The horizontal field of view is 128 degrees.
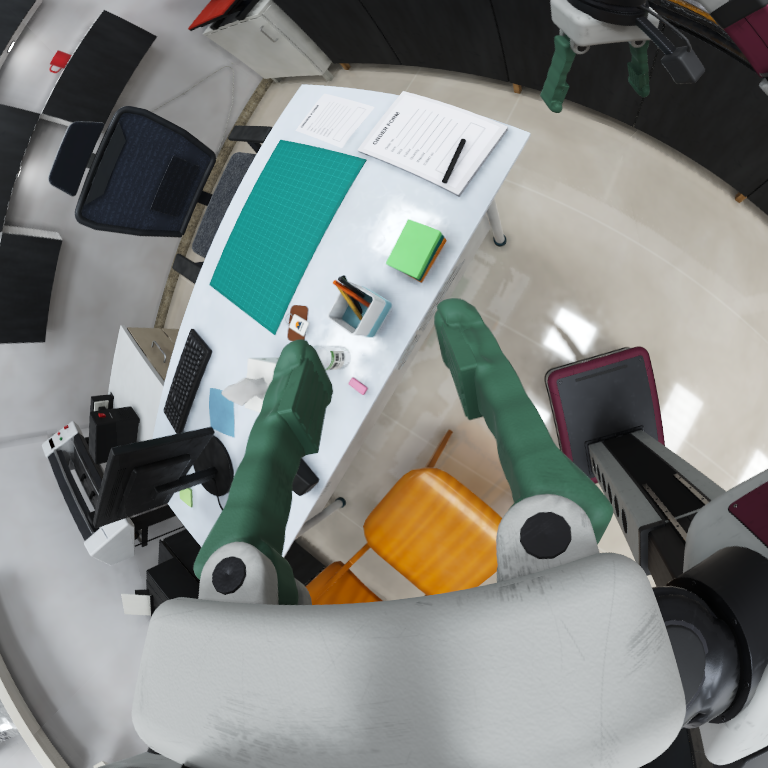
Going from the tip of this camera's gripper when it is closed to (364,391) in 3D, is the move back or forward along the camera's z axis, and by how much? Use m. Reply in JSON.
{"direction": "forward", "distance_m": 0.605}

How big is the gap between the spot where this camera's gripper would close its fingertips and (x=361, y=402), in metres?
0.626

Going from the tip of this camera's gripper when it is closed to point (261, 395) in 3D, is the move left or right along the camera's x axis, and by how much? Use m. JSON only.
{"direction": "left", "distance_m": 0.262}

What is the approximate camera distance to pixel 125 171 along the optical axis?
865mm

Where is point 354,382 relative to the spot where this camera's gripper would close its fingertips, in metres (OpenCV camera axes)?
(-0.063, 0.009, 0.613)

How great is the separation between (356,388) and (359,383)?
0.044ft

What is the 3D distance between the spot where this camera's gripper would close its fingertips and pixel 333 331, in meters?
0.657

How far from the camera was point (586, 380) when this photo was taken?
0.995m

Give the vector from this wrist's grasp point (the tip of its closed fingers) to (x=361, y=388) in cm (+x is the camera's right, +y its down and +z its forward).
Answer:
(-4.7, 2.2, 60.7)

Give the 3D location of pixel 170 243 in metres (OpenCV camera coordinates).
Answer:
(-1.510, -0.993, 1.955)

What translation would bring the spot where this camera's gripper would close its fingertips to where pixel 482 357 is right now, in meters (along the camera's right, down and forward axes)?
(0.030, 0.005, -0.038)

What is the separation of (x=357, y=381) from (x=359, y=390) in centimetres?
2.0

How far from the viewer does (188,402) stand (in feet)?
3.263

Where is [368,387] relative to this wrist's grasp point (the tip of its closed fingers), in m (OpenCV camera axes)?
(-0.032, 0.020, 0.612)

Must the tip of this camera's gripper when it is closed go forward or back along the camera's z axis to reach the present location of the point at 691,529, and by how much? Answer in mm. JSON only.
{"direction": "forward", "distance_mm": 57}

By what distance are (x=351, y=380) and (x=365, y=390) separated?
4.0 centimetres

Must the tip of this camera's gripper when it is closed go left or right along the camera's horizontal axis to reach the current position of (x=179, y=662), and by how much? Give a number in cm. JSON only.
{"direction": "left", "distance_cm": 3.1}

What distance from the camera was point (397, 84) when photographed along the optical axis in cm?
138.7

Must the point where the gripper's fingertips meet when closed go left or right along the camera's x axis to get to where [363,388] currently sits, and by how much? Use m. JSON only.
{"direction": "left", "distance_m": 0.043}

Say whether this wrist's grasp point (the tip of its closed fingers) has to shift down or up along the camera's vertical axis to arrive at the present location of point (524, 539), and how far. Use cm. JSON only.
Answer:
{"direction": "down", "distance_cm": 3.9}
